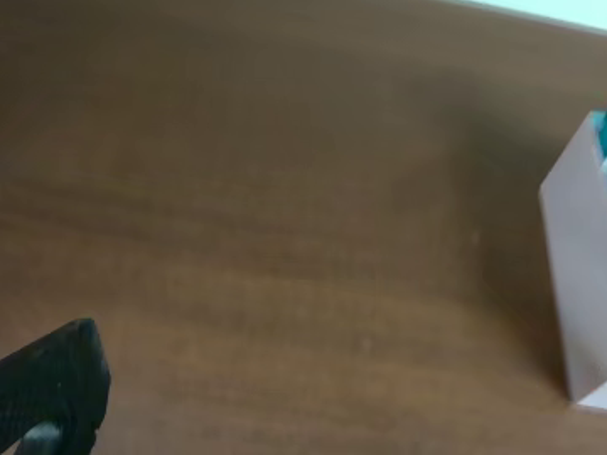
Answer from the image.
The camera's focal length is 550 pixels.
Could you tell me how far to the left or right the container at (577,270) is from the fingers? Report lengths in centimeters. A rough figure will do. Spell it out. fourteen centimetres right
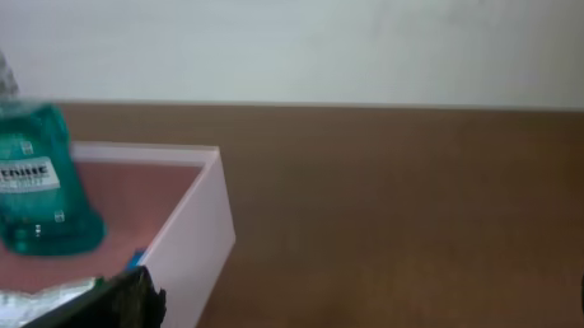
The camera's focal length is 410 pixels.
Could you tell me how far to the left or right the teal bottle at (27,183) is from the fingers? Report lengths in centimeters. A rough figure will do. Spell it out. twenty-four centimetres left
